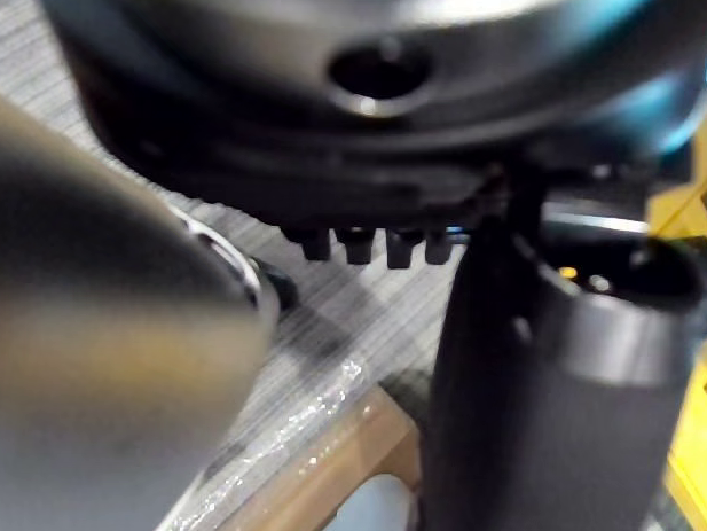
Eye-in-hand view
> Along the viewing direction, how far away is the surface at <542, 349>? In centimetres, please. Roughly is fine. Don't use digits.
Four centimetres
> What's the camera depth reading for the surface at <46, 307>? In centimetres, please. Roughly is fine. Don't use digits.
Eight centimetres
> What distance separates the surface at <155, 415> from the camera? In centimetres, please. Roughly is fine. Don't use digits.
Eleven centimetres
> What's the camera depth reading for the surface at <80, 244>? In centimetres, please. Roughly is fine. Don't use digits.
Ten centimetres
> Determine the distance from the surface at <46, 307> to the surface at <672, 361>. In centimetres, please. Roughly is fine. Don't use digits.
Twelve centimetres
> How much distance separates the camera from the surface at <672, 361>? In centimetres, please. Roughly is fine. Don't use digits.
Four centimetres
> Tell me the distance between the camera and the surface at <385, 379>. In centimetres, please. Roughly is fine. Don't use digits.
Fifty-five centimetres
> Along the viewing direction, how far away is the surface at <690, 338>? In centimetres, please. Roughly is fine. Don't use digits.
Four centimetres
